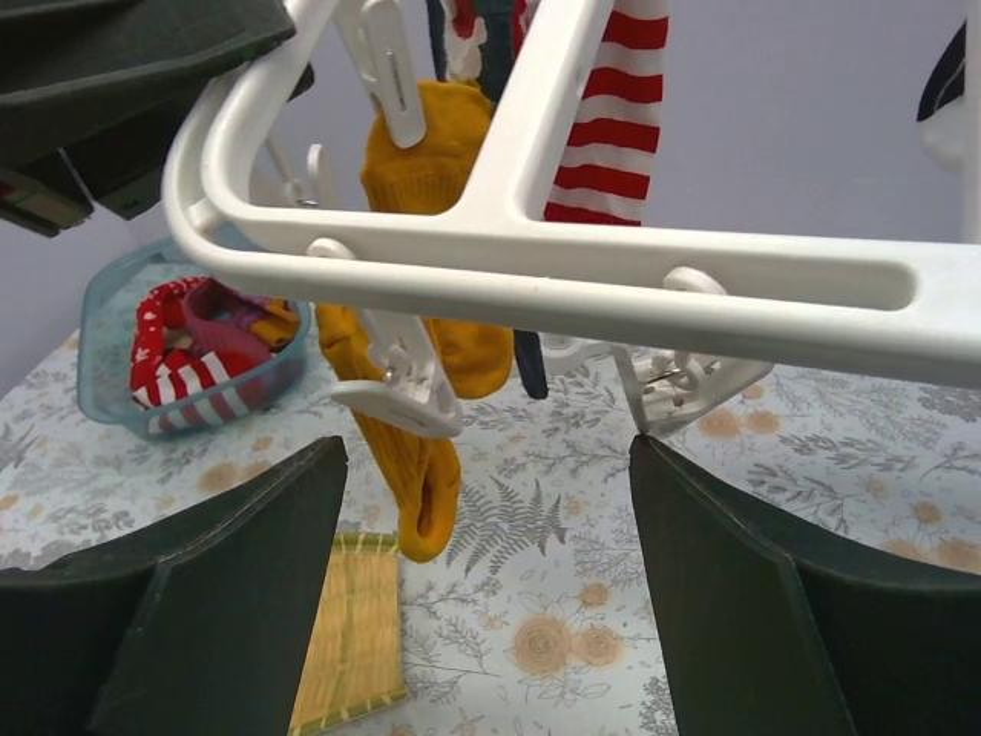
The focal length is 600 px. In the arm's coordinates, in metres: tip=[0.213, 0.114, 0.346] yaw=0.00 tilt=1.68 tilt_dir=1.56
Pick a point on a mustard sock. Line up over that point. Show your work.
Mustard sock: pixel (420, 180)
Where the gripper would land: (485, 452)
Error right in the image ≈ -0.027 m
Error up in the image ≈ 0.136 m
Image right, in the arm's axes = (cos(yaw), sin(yaw)) = (cos(0.00), sin(0.00)) = (1.000, 0.000)
Image up, in the arm's axes = (-sin(yaw), cos(yaw)) = (0.000, 1.000)
Move = error right × image right + error up × image up = -0.027 × (1.000, 0.000) + 0.136 × (0.000, 1.000) = (-0.027, 0.136) m
Goal = tip + move = (0.213, 0.114) + (-0.027, 0.136) = (0.186, 0.250) m
Length of the move = √((-0.027)² + 0.136²) = 0.139 m
Lined up already (within 0.02 m)? 0.139 ≥ 0.02, so no
